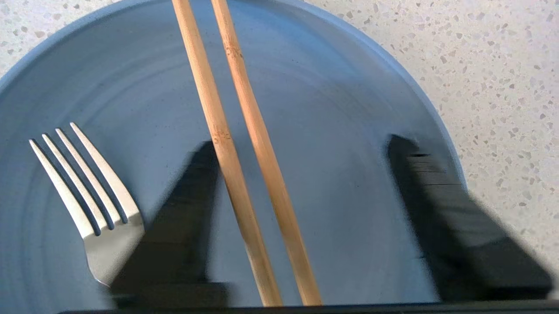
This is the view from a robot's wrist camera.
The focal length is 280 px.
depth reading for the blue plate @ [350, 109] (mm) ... 134
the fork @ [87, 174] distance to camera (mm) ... 124
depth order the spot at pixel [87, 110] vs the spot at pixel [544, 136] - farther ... spot at pixel [544, 136]
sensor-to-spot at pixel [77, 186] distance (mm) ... 123
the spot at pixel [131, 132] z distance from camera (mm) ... 129
